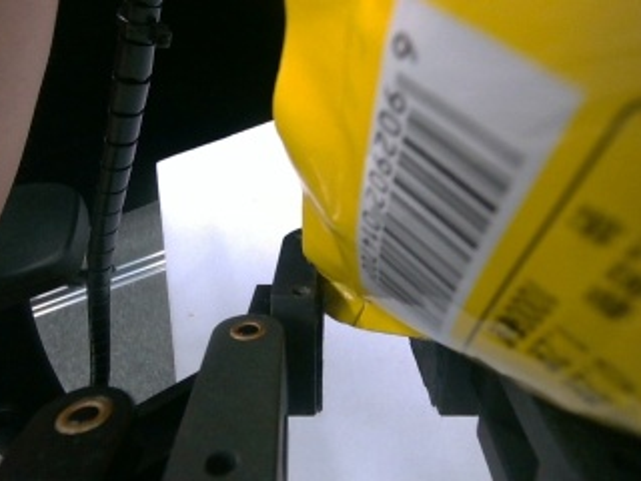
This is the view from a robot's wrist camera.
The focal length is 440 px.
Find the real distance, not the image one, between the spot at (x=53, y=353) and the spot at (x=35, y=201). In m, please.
I get 1.028 meters.
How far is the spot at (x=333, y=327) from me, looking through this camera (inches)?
I'd say 9.3 inches.
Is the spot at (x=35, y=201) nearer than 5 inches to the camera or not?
no
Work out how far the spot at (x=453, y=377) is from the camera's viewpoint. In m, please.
It's about 0.084 meters away.
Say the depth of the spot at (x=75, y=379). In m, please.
Its depth is about 1.038 meters.
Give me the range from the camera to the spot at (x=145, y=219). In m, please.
1.338 meters.
